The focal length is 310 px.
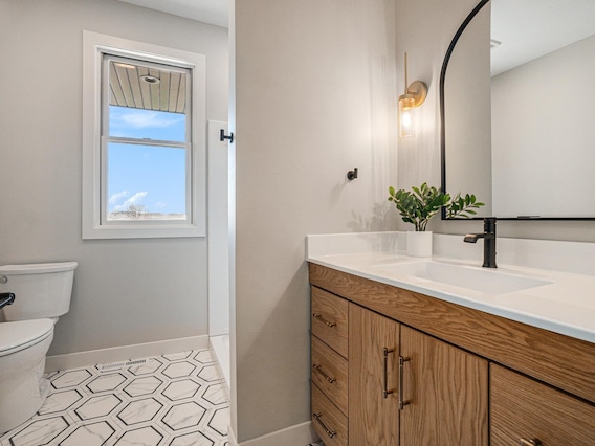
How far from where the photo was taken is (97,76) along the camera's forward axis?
2.34m

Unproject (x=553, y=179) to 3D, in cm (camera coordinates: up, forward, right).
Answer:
(16, 106, 92)

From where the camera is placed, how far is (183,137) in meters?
2.63

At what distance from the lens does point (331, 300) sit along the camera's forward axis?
1298 mm

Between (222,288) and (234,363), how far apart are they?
130cm

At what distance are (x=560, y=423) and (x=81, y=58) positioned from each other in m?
3.08

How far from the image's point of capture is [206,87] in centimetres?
260

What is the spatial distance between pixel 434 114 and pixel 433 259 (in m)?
0.73

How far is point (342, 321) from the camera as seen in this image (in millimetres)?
1224

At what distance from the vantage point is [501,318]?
0.63 metres

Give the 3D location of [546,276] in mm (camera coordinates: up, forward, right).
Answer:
(-174, 954, 802)

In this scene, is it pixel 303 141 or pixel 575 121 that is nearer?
pixel 575 121

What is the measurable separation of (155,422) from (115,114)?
2176mm

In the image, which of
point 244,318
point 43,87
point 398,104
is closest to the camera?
point 244,318

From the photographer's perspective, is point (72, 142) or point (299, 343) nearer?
point (299, 343)

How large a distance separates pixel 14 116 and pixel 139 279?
1371 mm

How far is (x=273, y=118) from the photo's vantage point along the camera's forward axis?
1.43 meters

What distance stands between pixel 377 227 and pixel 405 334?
32.7 inches

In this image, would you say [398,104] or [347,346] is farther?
[398,104]

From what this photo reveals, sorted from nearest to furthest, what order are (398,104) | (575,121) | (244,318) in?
1. (575,121)
2. (244,318)
3. (398,104)

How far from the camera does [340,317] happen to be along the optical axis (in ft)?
4.04

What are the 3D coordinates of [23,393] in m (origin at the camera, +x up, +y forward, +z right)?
(-0.91, 1.68, -1.46)

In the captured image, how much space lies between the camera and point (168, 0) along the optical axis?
7.62 feet
